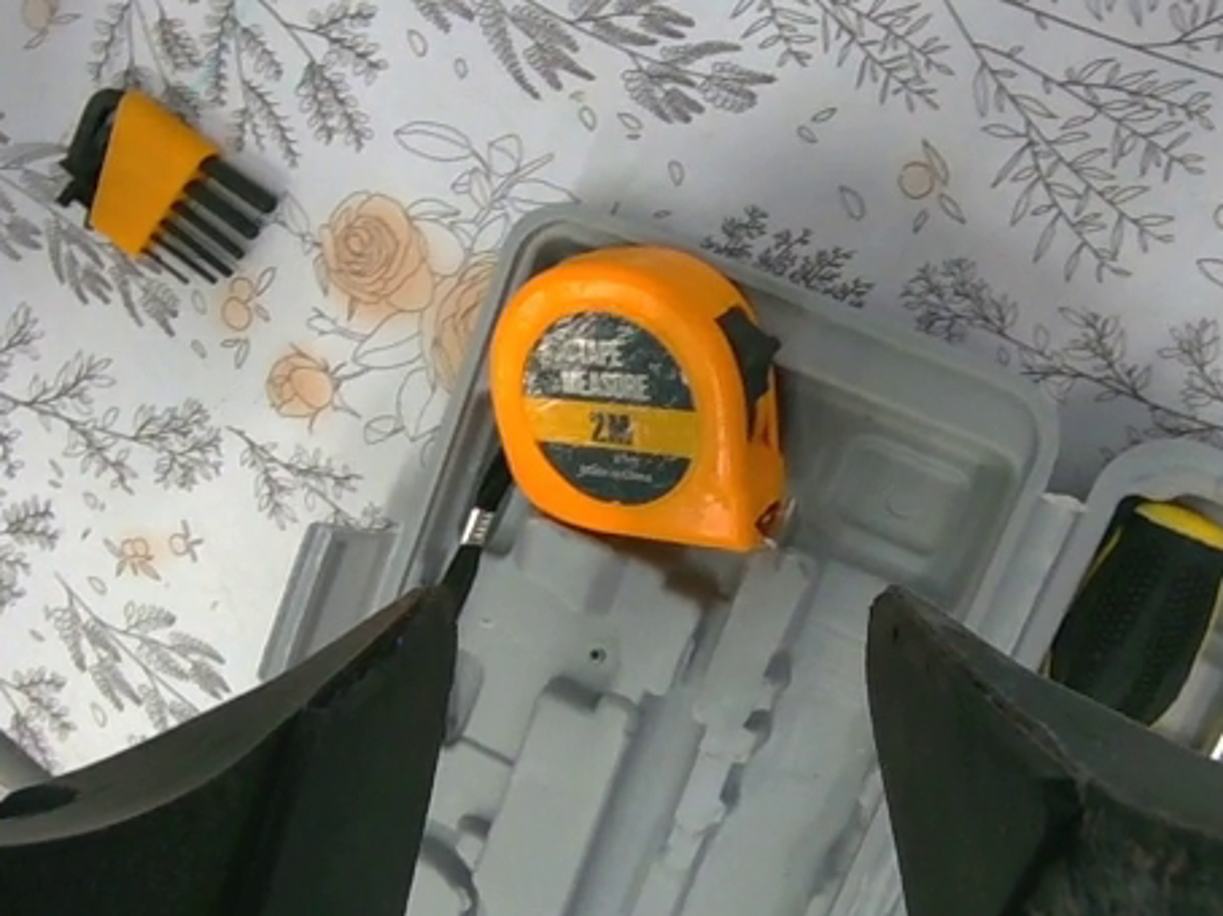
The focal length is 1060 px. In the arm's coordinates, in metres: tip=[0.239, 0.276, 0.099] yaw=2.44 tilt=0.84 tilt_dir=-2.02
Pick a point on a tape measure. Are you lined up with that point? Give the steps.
Tape measure: at (631, 359)
Where the gripper would land if it went straight down: (745, 555)
Gap right in the picture ≈ -0.019 m
Gap up in the picture ≈ 0.039 m
Picture right, in the arm's axes = (cos(yaw), sin(yaw)) = (cos(2.44), sin(2.44)) = (-0.764, 0.645)
Picture up, in the arm's axes = (-sin(yaw), cos(yaw)) = (-0.645, -0.764)
Move = gap right × picture right + gap up × picture up = -0.019 × (-0.764, 0.645) + 0.039 × (-0.645, -0.764) = (-0.011, -0.042) m
Goal = tip + move = (0.239, 0.276) + (-0.011, -0.042) = (0.228, 0.234) m
Length of the move = √((-0.011)² + (-0.042)²) = 0.043 m
Lined up (within 0.02 m)? 0.043 ≥ 0.02, so no
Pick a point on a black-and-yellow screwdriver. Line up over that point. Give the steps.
Black-and-yellow screwdriver: at (1140, 618)
Where the gripper would land if it went straight down: (745, 555)
Gap right in the picture ≈ 0.074 m
Gap up in the picture ≈ -0.010 m
Picture right, in the arm's axes = (cos(yaw), sin(yaw)) = (cos(2.44), sin(2.44)) = (-0.764, 0.645)
Picture up, in the arm's axes = (-sin(yaw), cos(yaw)) = (-0.645, -0.764)
Move = gap right × picture right + gap up × picture up = 0.074 × (-0.764, 0.645) + (-0.010) × (-0.645, -0.764) = (-0.050, 0.055) m
Goal = tip + move = (0.239, 0.276) + (-0.050, 0.055) = (0.189, 0.331) m
Length of the move = √((-0.050)² + 0.055²) = 0.074 m
Lined up already (within 0.02 m)? 0.074 ≥ 0.02, so no
